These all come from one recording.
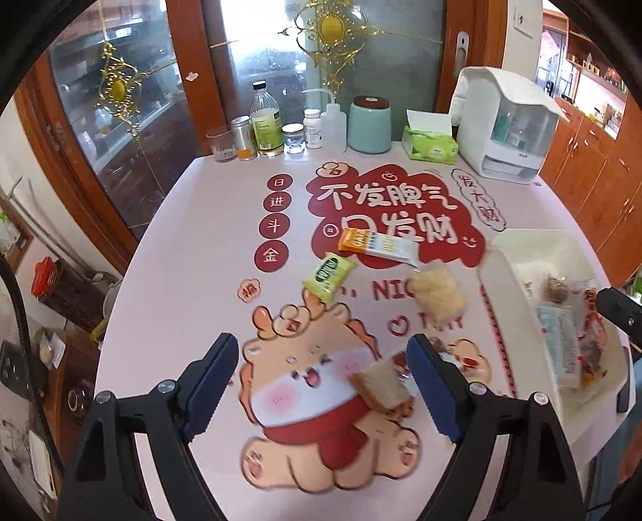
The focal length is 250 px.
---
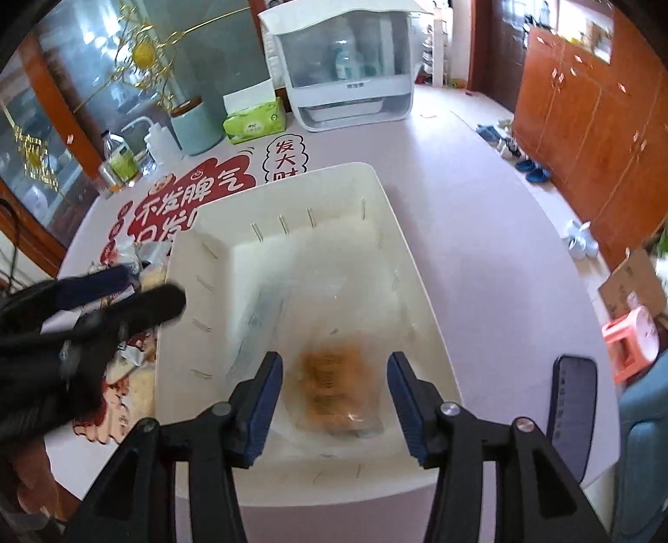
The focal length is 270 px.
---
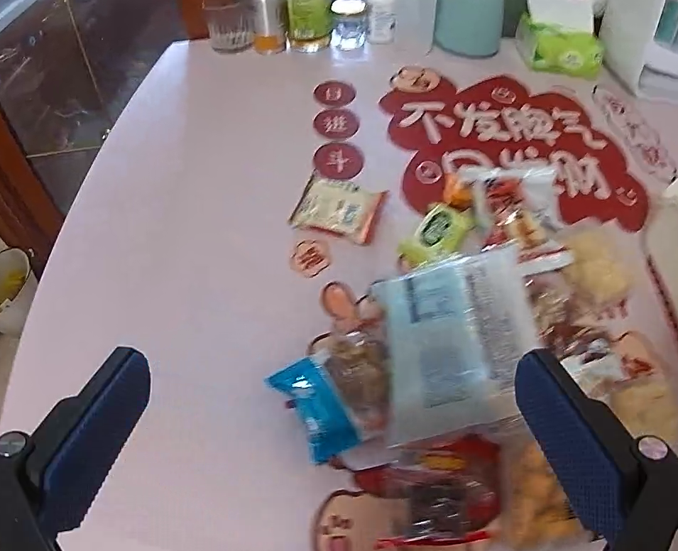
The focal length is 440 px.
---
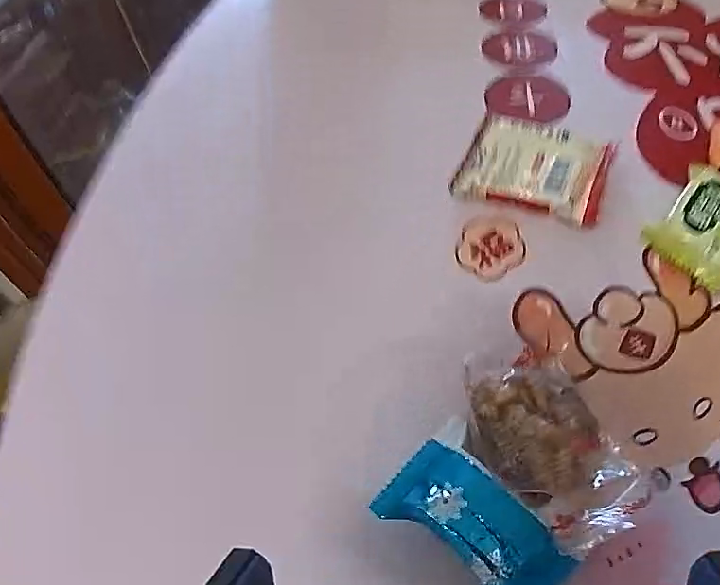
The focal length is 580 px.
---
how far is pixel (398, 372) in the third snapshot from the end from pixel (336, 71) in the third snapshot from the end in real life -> 515 mm.
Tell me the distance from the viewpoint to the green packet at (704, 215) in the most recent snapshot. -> 256 mm.
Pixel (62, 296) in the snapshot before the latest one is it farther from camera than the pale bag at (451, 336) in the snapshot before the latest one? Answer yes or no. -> Yes.
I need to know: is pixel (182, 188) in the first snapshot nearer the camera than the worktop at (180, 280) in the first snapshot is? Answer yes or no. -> No.
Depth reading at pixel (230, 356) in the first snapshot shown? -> 101 mm.
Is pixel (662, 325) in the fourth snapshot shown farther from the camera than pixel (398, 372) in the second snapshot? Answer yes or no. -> Yes.
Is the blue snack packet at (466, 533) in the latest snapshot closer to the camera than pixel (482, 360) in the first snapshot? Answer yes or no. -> Yes.
